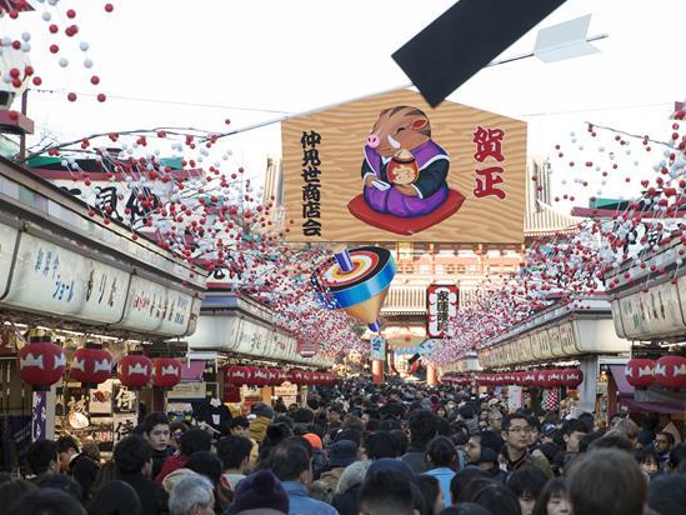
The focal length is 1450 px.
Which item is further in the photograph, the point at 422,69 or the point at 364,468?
the point at 364,468

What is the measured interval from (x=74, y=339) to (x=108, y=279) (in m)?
2.59

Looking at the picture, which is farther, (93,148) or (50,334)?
(50,334)

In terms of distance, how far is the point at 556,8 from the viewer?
23.6 ft

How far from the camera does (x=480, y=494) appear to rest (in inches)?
293

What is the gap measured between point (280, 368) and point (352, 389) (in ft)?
51.3

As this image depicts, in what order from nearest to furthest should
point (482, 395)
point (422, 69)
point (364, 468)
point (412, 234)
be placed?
point (422, 69) → point (364, 468) → point (412, 234) → point (482, 395)

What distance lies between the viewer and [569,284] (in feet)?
84.5

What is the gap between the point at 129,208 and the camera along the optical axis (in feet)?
69.7

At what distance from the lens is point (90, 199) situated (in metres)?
20.9

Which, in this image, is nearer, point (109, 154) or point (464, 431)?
point (109, 154)

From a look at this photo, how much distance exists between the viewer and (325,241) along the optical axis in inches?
919

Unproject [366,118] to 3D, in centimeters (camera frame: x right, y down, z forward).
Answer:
(38, -222, 2309)

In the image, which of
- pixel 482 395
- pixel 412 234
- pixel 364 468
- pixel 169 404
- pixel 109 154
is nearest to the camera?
pixel 364 468

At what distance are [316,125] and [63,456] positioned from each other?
1006cm

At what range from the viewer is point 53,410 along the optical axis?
19397 mm

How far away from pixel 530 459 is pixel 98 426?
470 inches

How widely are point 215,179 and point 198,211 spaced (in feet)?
10.2

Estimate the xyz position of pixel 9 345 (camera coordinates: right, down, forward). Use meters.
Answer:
(-3.56, 0.94, 15.70)

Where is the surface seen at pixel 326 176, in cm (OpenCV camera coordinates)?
(-26, -129, 2313)

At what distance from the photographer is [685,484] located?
244 inches

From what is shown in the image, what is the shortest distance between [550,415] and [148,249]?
290 inches

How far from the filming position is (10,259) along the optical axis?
42.8ft
